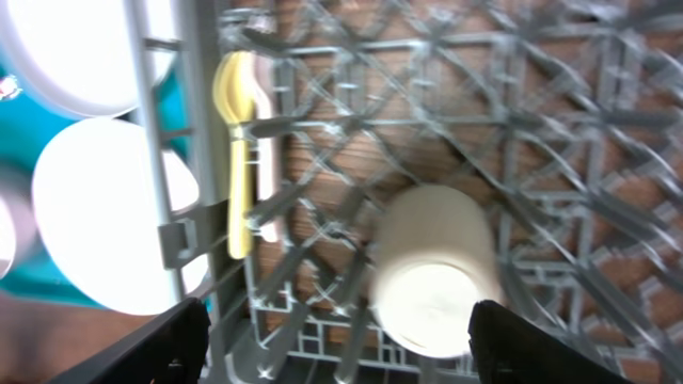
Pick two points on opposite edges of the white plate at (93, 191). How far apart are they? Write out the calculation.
Real span: about 18.2 cm
Edges: (80, 122), (115, 309)
Span in pixels = sqrt((115 - 80)^2 + (309 - 122)^2) = 190 px
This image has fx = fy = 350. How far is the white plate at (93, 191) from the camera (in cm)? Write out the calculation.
Depth = focal length * real span / span in pixels = 350 * 18.2 / 190 = 33.5 cm
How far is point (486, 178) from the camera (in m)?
0.244
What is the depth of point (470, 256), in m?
0.153
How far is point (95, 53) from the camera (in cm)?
29.6
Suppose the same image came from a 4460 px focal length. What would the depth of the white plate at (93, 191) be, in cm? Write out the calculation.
Depth = focal length * real span / span in pixels = 4460 * 18.2 / 190 = 427.2 cm
